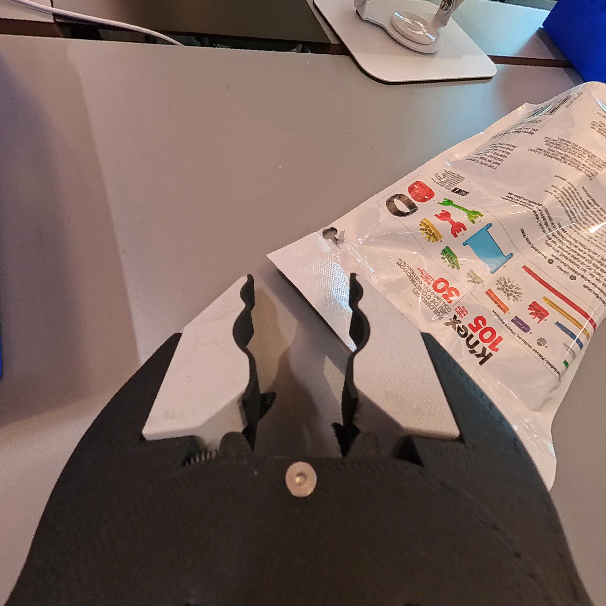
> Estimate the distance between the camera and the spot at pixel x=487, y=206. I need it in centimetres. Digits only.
19.2
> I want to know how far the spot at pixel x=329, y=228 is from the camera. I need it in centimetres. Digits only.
19.0
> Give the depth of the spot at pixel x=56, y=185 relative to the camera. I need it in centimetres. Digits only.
15.8
